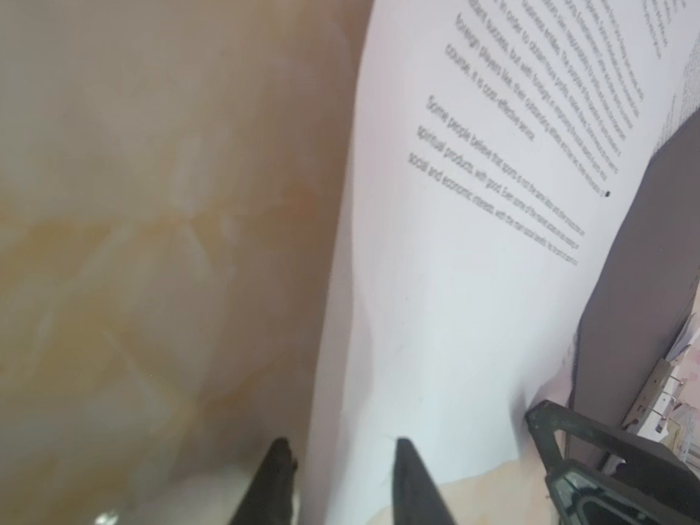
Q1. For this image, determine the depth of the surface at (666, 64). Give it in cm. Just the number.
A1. 19.7

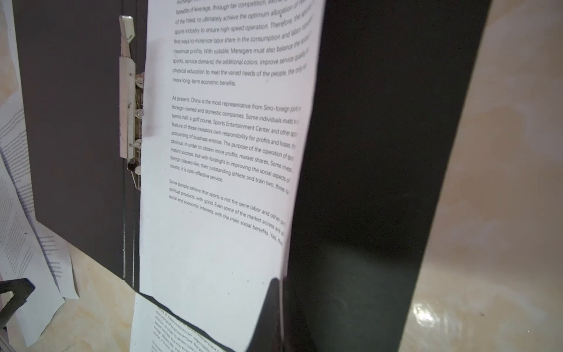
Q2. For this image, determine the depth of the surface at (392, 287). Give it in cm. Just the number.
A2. 10.7

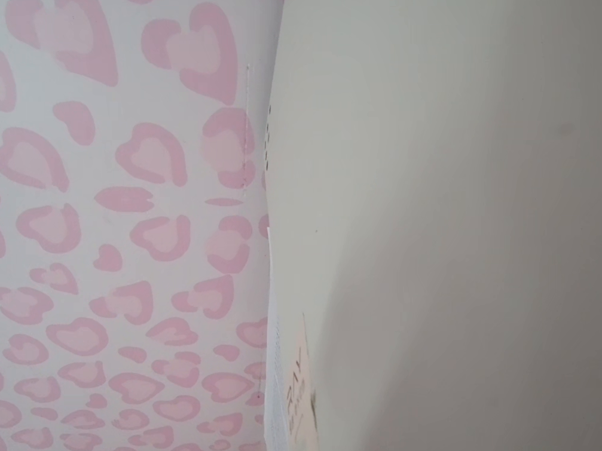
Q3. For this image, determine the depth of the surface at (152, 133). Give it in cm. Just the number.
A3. 35.1

